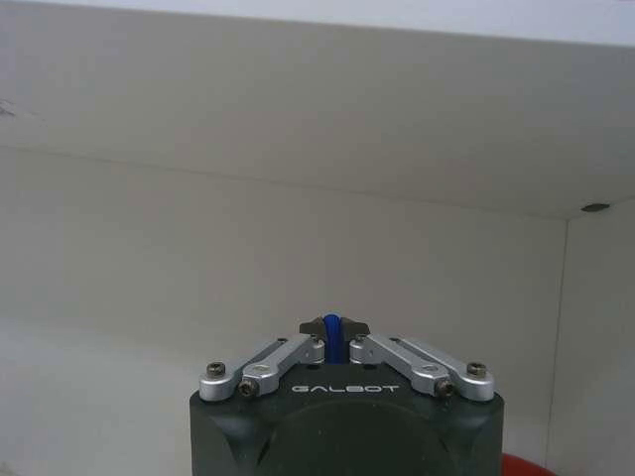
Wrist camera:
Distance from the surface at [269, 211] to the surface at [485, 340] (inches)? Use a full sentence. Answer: The vector from the surface at [485, 340] to the surface at [269, 211] has a length of 9.3 inches.
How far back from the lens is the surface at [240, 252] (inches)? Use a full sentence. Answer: From the viewpoint of this photo, the surface at [240, 252] is 15.1 inches away.
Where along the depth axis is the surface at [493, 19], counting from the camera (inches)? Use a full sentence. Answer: The distance from the camera to the surface at [493, 19] comes out to 5.4 inches.
